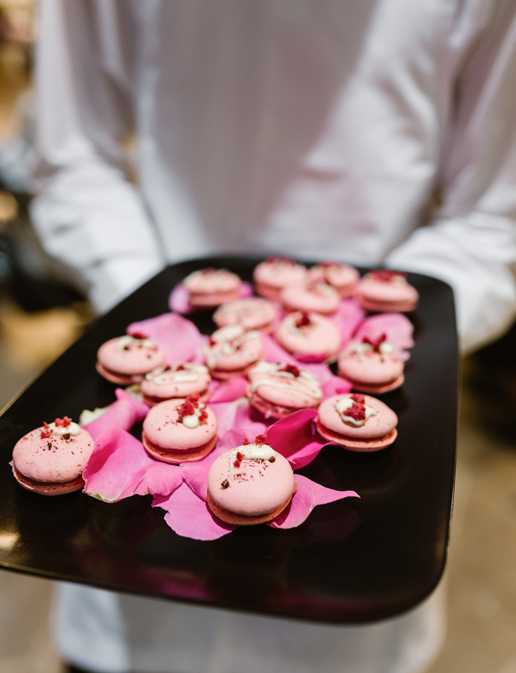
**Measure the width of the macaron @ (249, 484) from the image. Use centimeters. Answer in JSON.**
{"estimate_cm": 4.5}

